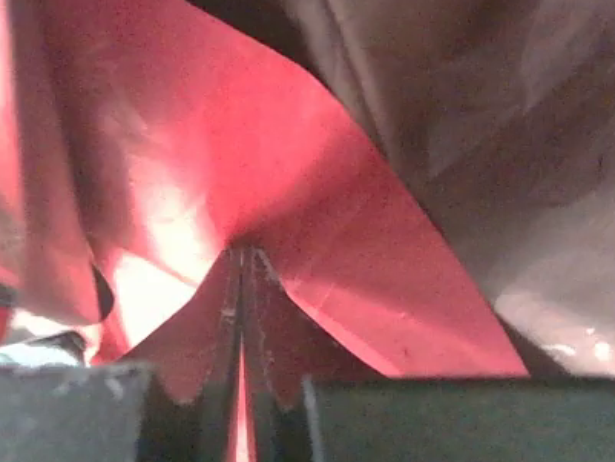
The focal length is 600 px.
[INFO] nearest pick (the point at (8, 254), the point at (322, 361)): The point at (322, 361)
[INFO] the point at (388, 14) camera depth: 11.3 cm
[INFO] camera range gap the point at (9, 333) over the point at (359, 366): 5.4 cm
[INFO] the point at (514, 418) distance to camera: 3.3 cm
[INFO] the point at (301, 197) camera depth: 14.6 cm
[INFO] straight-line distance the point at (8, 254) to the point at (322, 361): 8.6 cm
